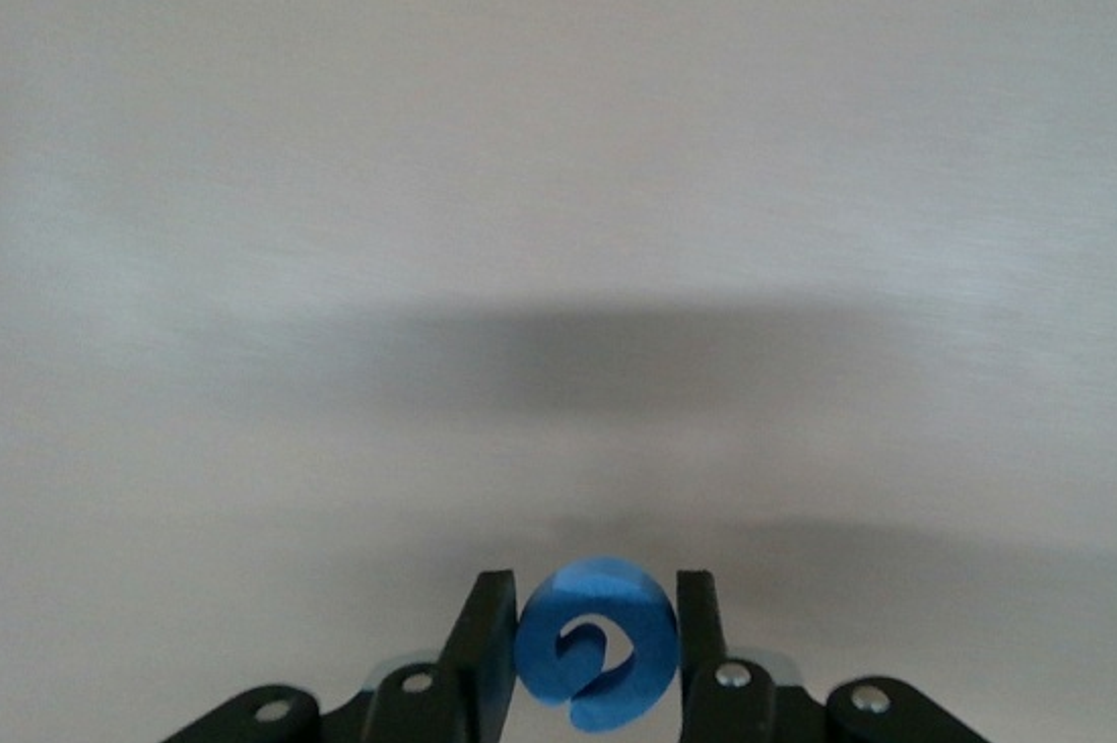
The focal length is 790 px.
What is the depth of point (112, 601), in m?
0.234
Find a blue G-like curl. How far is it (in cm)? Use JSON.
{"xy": [557, 664], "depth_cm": 14.1}
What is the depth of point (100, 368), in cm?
23.3
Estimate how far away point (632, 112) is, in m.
0.203
